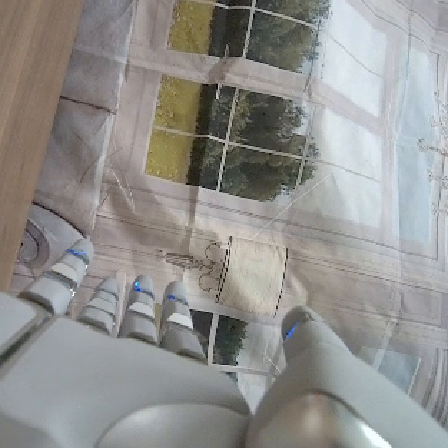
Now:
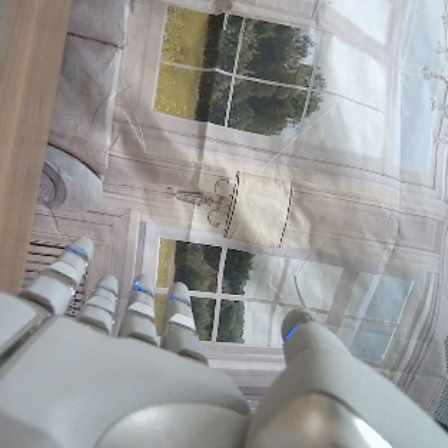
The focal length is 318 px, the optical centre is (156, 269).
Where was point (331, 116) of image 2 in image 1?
[326, 185]
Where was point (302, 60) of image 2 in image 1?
[295, 130]
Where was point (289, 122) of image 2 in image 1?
[283, 189]
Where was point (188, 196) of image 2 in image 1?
[177, 259]
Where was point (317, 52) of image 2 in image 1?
[310, 122]
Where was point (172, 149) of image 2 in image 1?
[162, 212]
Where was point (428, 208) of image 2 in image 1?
[431, 280]
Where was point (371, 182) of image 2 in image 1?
[370, 252]
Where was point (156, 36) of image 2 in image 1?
[149, 103]
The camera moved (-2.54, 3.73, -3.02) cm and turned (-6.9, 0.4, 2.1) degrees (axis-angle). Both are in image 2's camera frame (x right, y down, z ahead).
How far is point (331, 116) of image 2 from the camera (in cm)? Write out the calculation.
Same point in image 1: (326, 185)
Lens distortion: small, but non-square pixels can throw off triangulation
Depth by eye ≈ 53.3 cm
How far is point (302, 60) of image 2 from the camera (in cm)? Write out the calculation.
Same point in image 1: (295, 130)
Lens distortion: small, but non-square pixels can throw off triangulation
Depth by eye ≈ 51.3 cm
